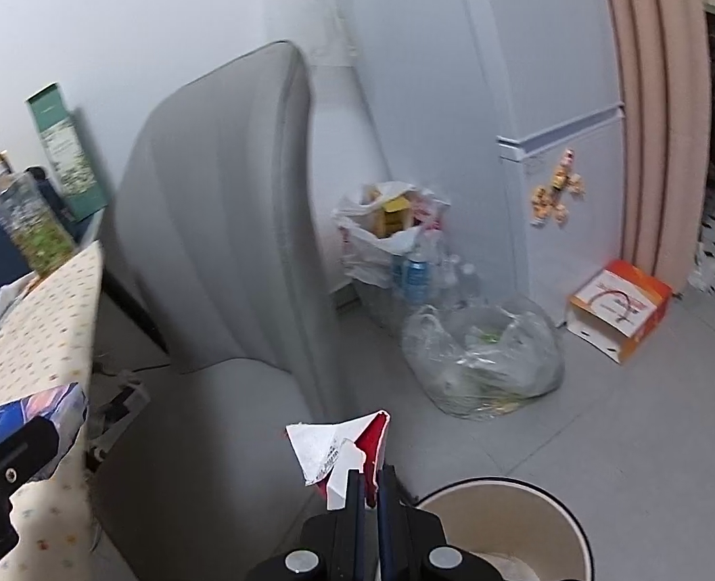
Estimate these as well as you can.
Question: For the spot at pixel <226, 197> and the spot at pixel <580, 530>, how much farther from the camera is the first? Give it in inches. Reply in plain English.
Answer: My estimate is 7.6 inches.

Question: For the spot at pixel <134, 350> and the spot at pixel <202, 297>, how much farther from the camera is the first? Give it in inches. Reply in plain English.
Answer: My estimate is 19.2 inches.

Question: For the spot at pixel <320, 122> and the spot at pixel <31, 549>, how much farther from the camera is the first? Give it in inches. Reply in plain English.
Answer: My estimate is 37.2 inches.

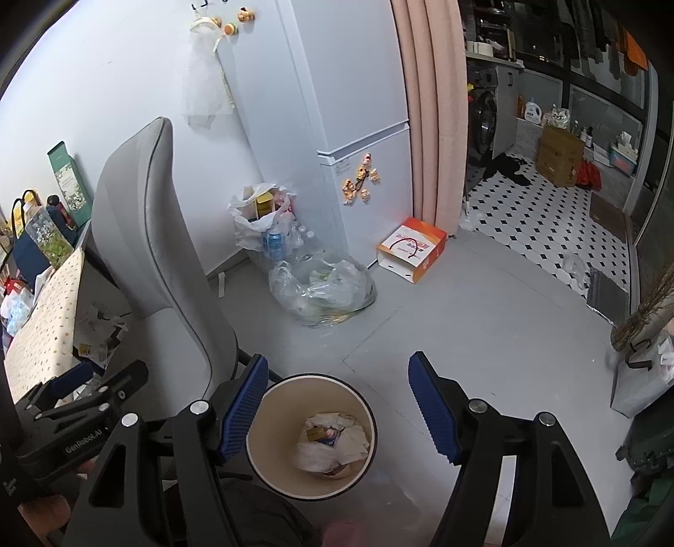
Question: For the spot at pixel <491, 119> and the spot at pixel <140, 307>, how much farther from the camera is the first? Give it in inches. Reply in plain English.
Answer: My estimate is 22.1 inches.

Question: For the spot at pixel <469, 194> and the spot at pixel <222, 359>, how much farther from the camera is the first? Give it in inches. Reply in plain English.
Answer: My estimate is 36.5 inches.

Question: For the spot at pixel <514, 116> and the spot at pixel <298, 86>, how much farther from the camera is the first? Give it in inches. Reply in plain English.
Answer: My estimate is 35.3 inches.

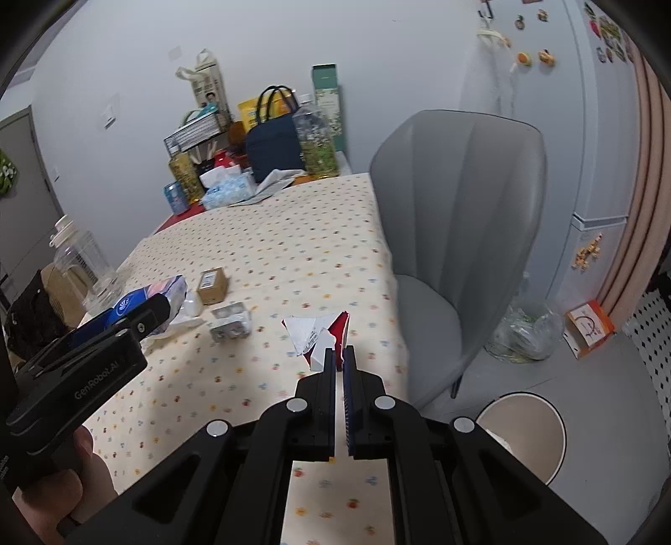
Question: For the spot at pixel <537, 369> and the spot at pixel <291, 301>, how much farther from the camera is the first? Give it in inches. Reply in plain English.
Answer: My estimate is 19.1 inches.

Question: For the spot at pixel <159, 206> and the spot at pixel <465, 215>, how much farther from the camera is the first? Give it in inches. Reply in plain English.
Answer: My estimate is 20.6 inches.

